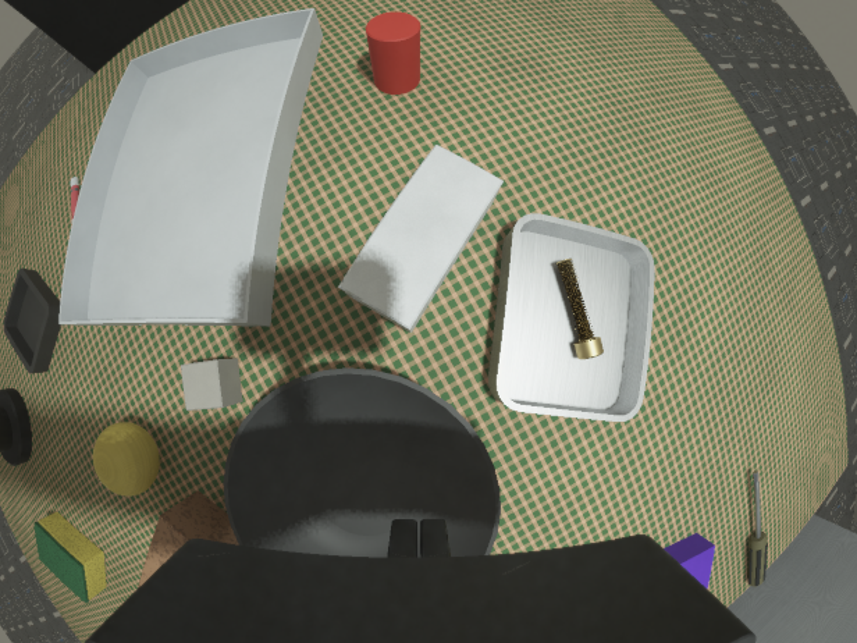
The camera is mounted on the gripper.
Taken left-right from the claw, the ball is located twenty centimetres to the left.
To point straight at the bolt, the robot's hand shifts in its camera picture up.
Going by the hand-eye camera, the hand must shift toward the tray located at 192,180 up.
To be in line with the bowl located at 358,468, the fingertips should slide four centimetres to the left.
